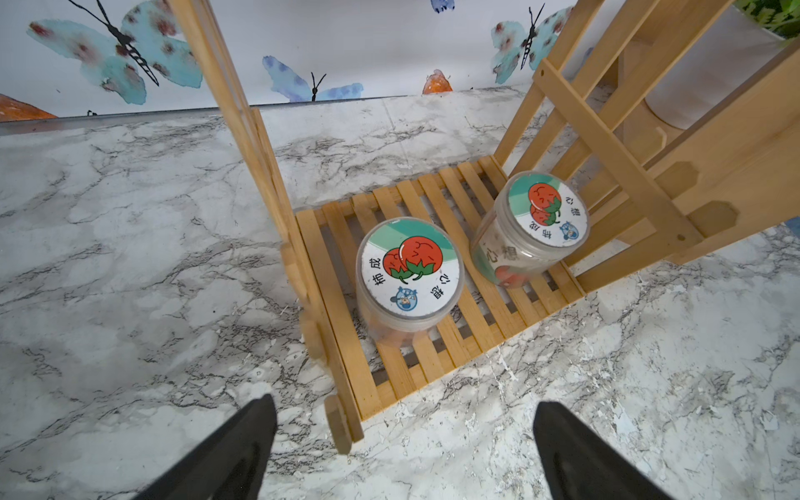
How wide is the jar at pixel column 534, row 226 from the gripper's point of view?
About 7.3 centimetres, judging by the image.
How far from the camera would you say the jar at pixel column 534, row 226 is?
24.1 centimetres.
